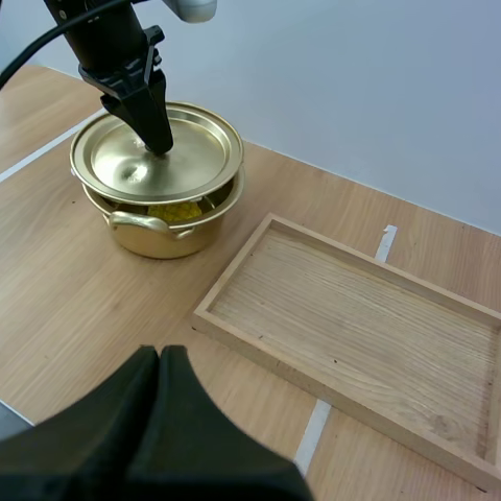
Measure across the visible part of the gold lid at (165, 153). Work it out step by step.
Physical span ≈ 16.6 cm
Edges: (74, 170), (240, 140)
Span in the image = √((240 - 74)² + (170 - 140)²) = 169 px
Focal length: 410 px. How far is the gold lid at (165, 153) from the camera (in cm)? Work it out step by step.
Depth = focal length · physical span / span in the image = 410 · 16.6 / 169 = 40.3 cm
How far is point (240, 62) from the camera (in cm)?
51.4
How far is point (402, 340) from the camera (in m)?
0.370
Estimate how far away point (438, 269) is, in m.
0.443
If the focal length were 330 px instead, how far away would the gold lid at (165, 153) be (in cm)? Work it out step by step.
Depth = focal length · physical span / span in the image = 330 · 16.6 / 169 = 32.4 cm
